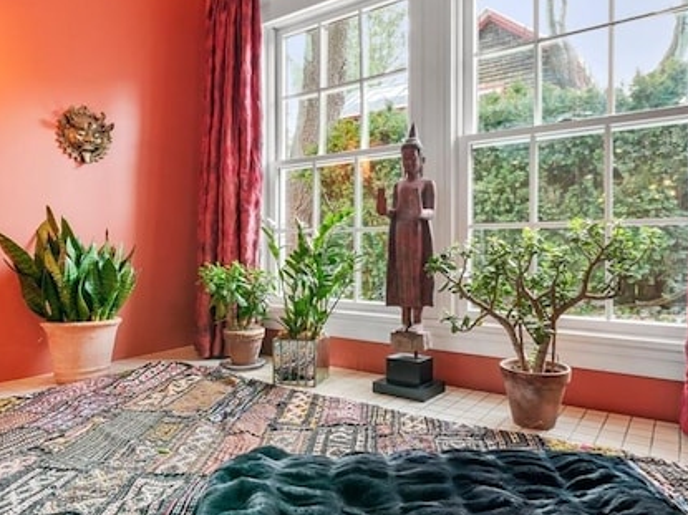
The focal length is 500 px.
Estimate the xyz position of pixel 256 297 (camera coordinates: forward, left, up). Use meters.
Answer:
(2.68, 0.46, -0.21)

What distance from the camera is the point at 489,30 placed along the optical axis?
7.70ft

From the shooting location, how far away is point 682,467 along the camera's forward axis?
1.21 meters

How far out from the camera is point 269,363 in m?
2.83

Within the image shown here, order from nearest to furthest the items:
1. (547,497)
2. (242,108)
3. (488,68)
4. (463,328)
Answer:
(547,497)
(463,328)
(488,68)
(242,108)

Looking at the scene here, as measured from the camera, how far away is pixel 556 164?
2.15 meters

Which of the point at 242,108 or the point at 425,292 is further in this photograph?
the point at 242,108

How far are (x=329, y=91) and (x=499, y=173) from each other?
3.98 feet

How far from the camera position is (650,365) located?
183 cm

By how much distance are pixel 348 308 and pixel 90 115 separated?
180cm

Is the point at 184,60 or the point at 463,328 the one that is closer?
the point at 463,328

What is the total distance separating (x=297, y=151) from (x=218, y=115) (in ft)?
1.79

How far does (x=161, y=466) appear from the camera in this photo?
1253 millimetres

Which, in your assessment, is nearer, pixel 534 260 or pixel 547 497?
pixel 547 497

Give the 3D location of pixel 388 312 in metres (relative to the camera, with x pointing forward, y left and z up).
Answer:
(2.61, -0.24, -0.28)

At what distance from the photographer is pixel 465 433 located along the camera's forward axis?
1.46 m

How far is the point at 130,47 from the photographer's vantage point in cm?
304

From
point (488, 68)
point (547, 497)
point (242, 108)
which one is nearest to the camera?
point (547, 497)

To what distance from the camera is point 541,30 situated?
2196 mm

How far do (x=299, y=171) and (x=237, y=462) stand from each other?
2241 millimetres

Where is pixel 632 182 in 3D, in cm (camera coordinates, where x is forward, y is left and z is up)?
(198, -117, 30)

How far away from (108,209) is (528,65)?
2.38 metres

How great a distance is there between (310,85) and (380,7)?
611 millimetres
